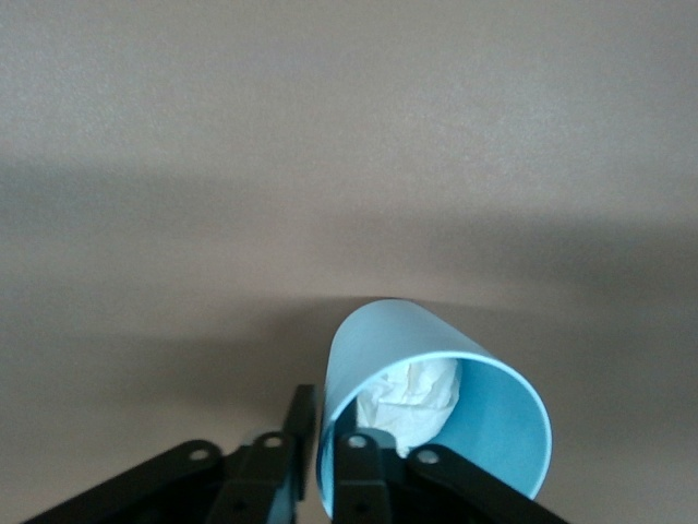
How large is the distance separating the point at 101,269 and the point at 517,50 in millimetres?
203

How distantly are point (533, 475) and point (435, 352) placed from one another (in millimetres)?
55

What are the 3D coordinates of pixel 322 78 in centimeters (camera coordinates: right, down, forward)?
(-1.2, -7.8, 17.5)

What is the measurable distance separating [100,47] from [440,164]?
145 millimetres

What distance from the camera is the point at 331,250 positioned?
191 millimetres

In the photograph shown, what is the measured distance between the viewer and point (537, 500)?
234 millimetres

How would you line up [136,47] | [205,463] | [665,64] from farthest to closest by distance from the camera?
[665,64] > [136,47] > [205,463]

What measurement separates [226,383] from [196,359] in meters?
0.02

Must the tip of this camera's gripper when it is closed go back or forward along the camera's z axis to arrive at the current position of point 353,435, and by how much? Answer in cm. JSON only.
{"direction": "back", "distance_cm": 4.1}

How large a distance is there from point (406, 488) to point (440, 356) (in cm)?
3.9

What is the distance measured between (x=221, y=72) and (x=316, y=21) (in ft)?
0.14

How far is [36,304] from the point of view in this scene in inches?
7.22

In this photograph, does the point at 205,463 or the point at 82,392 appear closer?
the point at 205,463

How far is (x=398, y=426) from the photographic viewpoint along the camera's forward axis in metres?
0.18

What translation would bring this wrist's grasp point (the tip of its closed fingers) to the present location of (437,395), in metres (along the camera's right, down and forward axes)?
(0.047, -0.007, 0.018)

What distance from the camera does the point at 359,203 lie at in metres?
0.19

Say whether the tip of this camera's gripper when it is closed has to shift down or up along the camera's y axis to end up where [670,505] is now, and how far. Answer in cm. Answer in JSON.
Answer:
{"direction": "down", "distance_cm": 7.6}

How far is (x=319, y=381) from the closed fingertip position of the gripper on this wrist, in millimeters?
42

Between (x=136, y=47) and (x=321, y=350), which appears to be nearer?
(x=136, y=47)

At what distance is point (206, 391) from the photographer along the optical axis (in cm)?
20.1

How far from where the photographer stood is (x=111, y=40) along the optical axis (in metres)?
0.16

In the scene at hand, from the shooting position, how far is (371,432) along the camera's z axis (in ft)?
0.44

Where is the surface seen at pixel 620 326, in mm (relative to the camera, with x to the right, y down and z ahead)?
(137, 31, 214)

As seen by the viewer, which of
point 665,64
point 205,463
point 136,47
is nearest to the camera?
point 205,463

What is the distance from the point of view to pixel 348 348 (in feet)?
0.54

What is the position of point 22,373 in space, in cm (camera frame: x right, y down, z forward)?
(-15.0, 4.9, 19.0)

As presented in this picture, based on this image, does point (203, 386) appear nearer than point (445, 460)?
No
